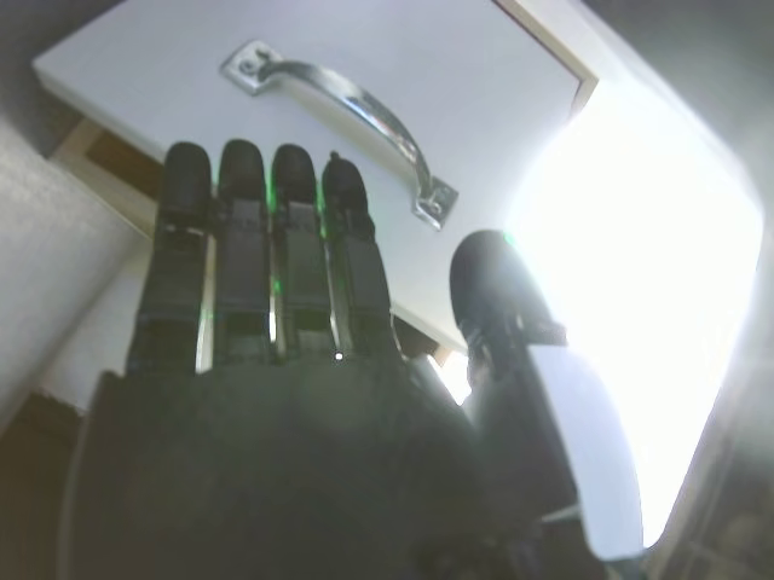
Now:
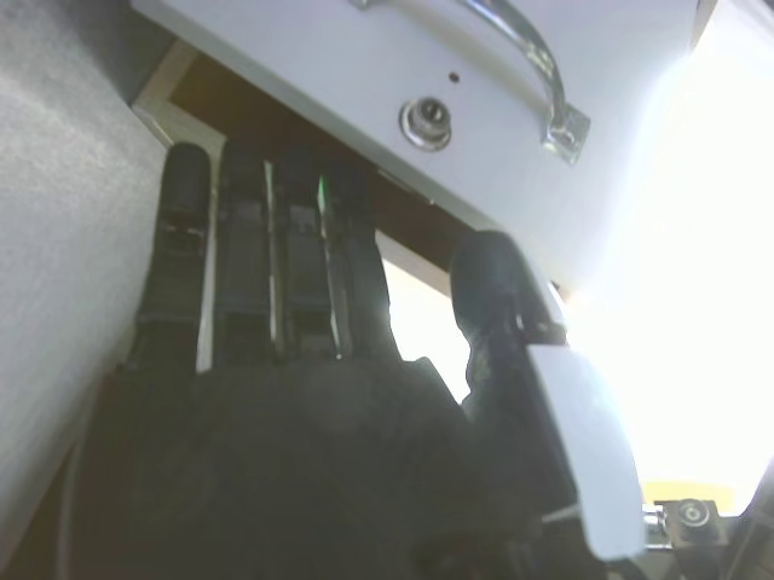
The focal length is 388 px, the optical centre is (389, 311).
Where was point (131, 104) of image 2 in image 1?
[47, 157]
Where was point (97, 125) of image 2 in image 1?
[11, 175]
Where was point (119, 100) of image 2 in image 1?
[34, 155]
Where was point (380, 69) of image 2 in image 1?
[265, 147]
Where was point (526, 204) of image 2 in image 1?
[393, 266]
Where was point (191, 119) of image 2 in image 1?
[105, 173]
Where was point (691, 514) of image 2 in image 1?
hidden
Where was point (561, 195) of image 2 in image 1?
[427, 257]
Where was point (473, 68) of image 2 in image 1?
[353, 147]
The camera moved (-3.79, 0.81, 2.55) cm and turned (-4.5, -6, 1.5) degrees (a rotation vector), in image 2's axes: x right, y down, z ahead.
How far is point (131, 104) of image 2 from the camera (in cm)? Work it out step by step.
Match in image 1: (47, 157)
Lens distortion: too large to triangulate
Depth by eye ≈ 18.6 cm
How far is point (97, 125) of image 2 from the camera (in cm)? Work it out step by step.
Match in image 1: (11, 175)
Lens distortion: too large to triangulate
Depth by eye ≈ 17.4 cm
